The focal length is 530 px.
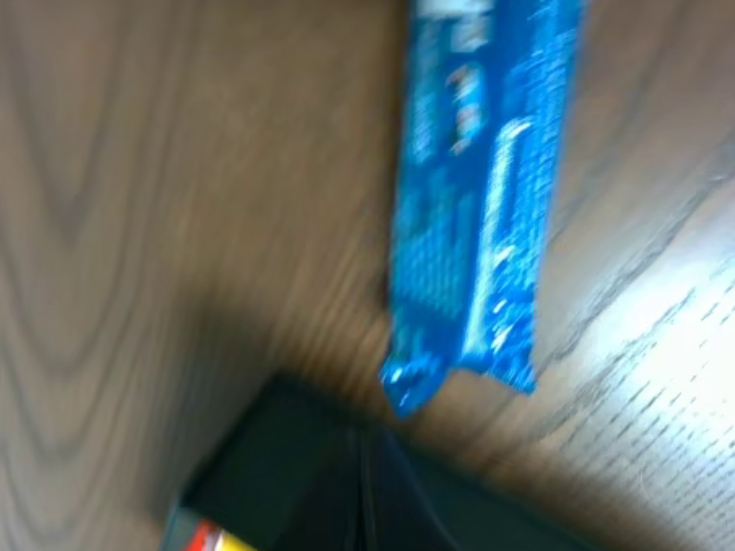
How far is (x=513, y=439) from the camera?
0.22 m

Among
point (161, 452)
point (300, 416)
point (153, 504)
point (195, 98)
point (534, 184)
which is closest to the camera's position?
point (534, 184)

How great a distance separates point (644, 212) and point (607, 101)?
0.04 meters

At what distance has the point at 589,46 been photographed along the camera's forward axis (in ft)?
0.50

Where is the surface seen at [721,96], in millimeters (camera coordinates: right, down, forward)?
(98, -50, 148)

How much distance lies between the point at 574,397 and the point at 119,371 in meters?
0.23

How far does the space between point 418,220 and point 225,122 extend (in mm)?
93

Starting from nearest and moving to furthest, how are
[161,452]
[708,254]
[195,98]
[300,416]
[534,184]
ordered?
1. [534,184]
2. [708,254]
3. [195,98]
4. [300,416]
5. [161,452]

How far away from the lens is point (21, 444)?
357 millimetres

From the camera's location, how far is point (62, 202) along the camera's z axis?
246mm

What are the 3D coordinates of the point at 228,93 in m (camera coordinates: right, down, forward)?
(-0.052, -0.068, 0.195)

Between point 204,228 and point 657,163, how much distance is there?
171mm

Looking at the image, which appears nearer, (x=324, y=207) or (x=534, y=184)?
(x=534, y=184)

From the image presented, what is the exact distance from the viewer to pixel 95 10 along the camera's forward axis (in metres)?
0.20

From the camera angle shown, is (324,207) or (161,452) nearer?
(324,207)

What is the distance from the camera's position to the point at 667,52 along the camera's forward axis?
0.484 feet

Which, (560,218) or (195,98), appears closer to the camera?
(560,218)

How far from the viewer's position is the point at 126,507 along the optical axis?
1.142 ft

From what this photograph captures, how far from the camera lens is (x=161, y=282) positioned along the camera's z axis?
247 millimetres

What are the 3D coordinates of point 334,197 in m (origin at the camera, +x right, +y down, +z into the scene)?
(-0.013, -0.029, 0.199)

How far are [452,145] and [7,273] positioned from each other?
0.27 metres

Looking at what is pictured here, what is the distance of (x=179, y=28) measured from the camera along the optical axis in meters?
0.19

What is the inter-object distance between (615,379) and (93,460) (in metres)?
0.32
